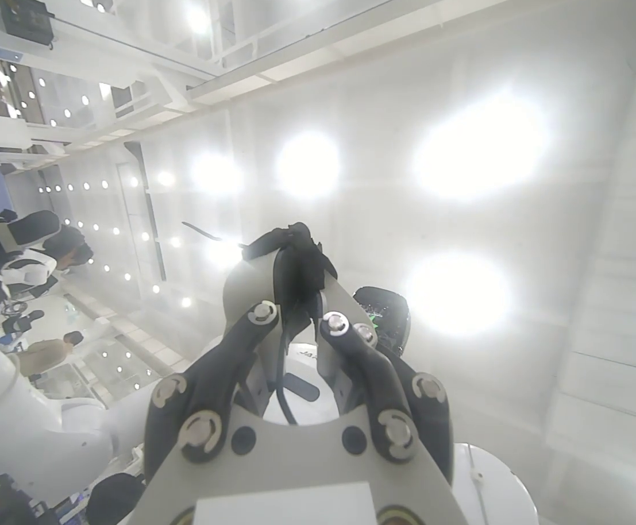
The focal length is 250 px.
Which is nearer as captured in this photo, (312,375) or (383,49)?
(312,375)

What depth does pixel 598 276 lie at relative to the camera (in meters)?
3.762

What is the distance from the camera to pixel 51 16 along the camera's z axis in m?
3.663

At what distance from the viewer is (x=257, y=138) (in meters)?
4.787

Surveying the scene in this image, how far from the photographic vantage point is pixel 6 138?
4430 millimetres

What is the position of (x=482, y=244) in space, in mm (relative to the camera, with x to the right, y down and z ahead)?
(2503, -276, 4066)

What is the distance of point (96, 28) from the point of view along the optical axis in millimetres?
4020

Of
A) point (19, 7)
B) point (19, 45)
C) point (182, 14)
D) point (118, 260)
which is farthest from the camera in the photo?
point (118, 260)

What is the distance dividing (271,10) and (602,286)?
6635 mm

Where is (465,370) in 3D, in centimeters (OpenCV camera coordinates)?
(240.8, 177.4, 441.7)

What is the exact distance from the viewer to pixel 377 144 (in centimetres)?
418.5

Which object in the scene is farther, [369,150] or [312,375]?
[369,150]

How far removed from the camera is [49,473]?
1.036ft

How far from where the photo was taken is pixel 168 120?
5410mm

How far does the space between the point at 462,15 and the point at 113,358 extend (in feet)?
31.435

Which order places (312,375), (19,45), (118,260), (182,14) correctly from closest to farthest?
(312,375) < (19,45) < (182,14) < (118,260)

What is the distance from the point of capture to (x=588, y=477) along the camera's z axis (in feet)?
13.298

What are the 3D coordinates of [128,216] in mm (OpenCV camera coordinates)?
(-4680, -1145, 6050)

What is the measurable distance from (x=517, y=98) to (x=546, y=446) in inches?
207.20

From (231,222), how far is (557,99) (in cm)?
547.6

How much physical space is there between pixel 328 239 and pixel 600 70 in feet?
13.655

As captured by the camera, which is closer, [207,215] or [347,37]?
[347,37]

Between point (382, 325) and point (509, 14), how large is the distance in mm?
5253
